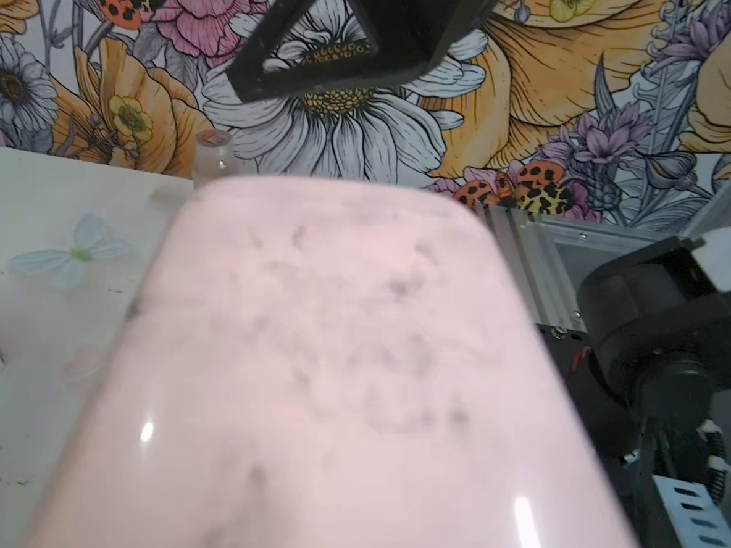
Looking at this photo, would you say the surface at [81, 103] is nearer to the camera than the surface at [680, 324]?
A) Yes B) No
B)
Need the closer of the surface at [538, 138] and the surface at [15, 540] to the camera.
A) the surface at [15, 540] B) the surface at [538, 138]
A)
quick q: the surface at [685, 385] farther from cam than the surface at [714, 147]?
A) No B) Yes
A)
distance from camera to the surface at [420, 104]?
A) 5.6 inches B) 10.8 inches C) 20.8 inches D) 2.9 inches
C)
